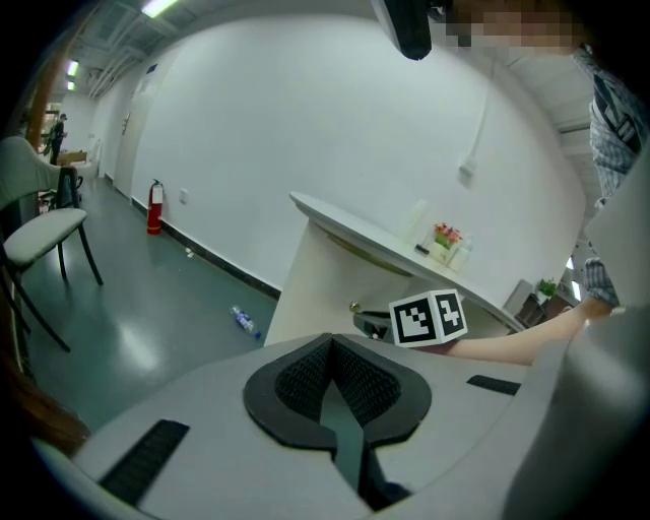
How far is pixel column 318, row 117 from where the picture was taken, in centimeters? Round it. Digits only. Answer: 64
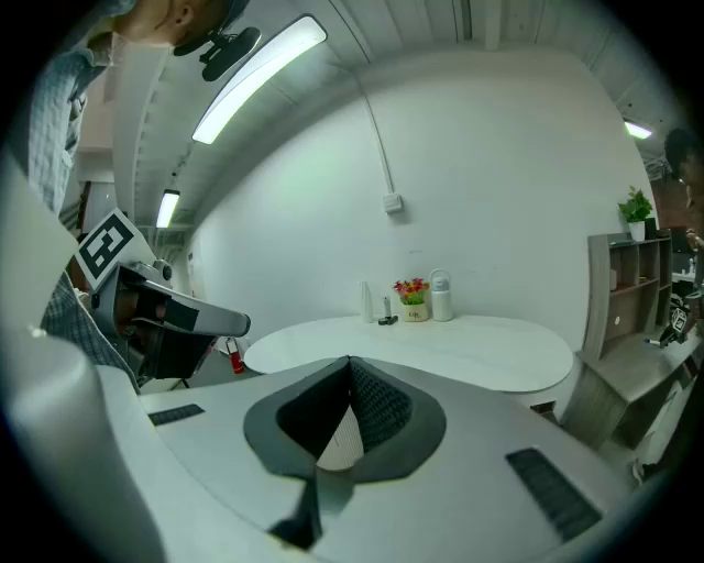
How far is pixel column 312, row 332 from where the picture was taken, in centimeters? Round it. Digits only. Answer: 79
